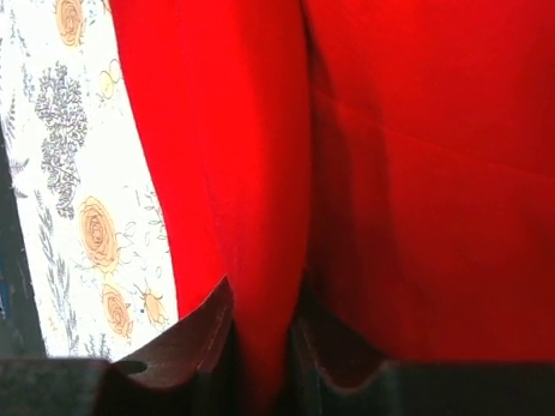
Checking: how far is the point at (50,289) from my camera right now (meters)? 0.299 meters, roughly.
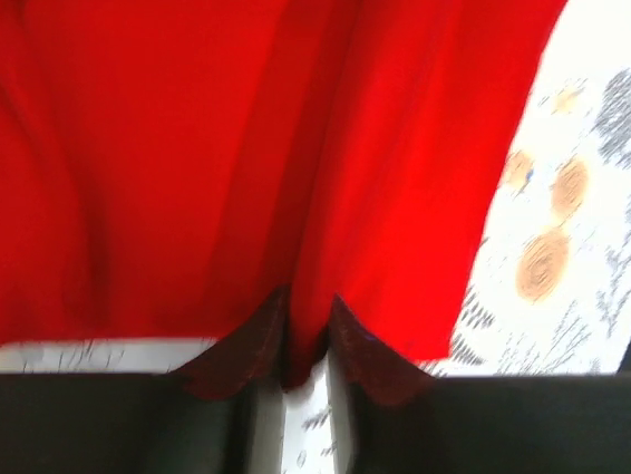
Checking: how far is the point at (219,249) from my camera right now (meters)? 0.136 meters, roughly.
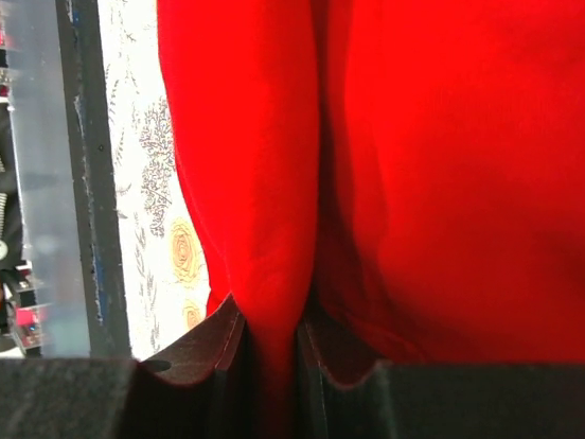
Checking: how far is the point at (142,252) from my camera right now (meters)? 0.281 meters, roughly.
